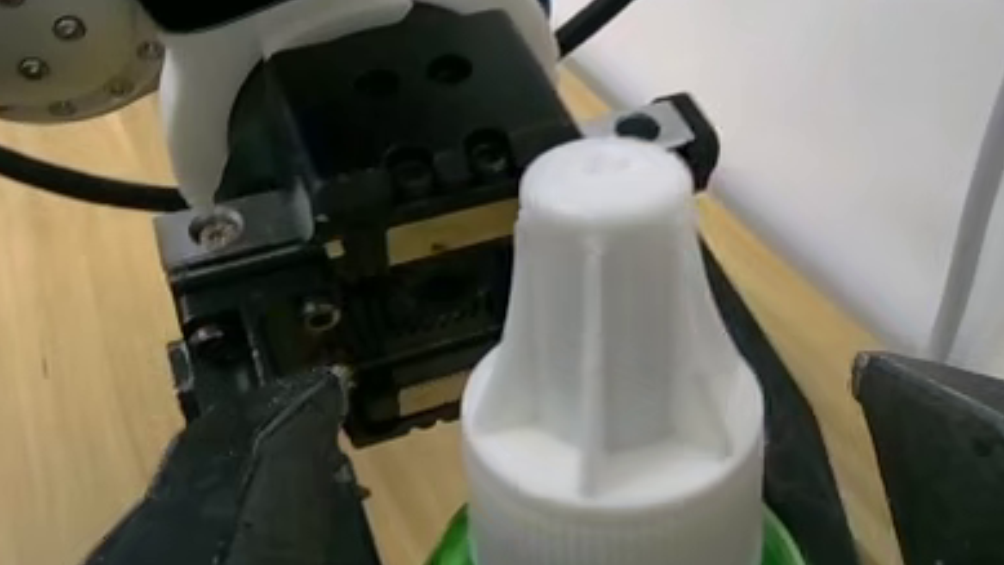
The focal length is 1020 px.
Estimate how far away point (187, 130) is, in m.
0.15
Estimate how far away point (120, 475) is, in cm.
31.0
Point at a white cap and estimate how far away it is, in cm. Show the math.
Location: (612, 414)
Endpoints: (463, 399), (762, 399)
Size in pixels = 762 − 463 = 299 px
Actual size ≈ 2.5 cm
Depth = focal length × actual size ÷ size in pixels = 1020 × 2.5 ÷ 299 = 8.5 cm
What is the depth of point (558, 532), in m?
0.08
